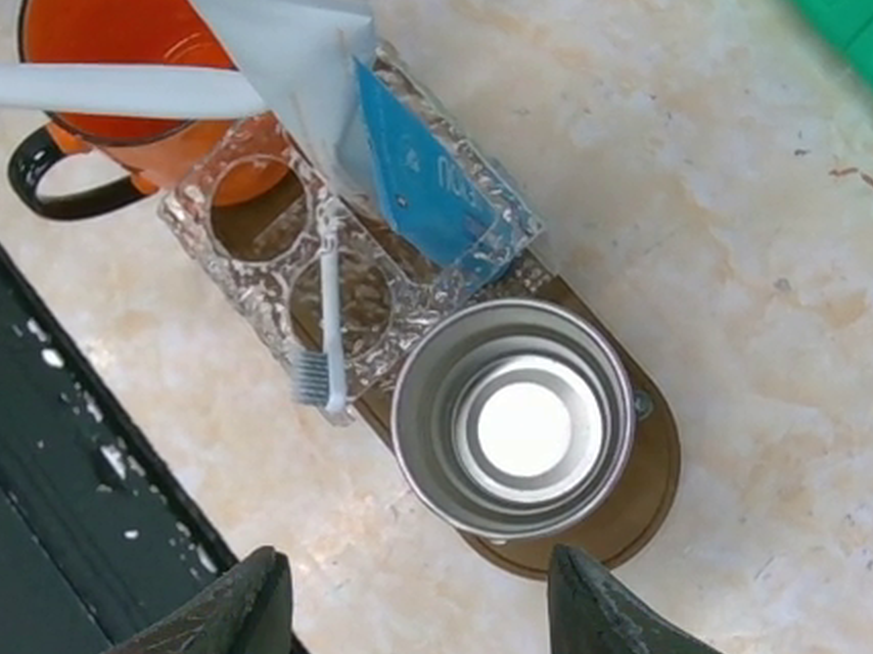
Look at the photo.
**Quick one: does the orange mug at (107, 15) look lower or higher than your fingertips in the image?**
Higher

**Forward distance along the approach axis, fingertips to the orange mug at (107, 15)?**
About 26.6 centimetres

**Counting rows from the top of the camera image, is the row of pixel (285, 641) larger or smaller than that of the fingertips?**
Larger

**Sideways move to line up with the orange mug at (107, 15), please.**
Left 12.5 centimetres

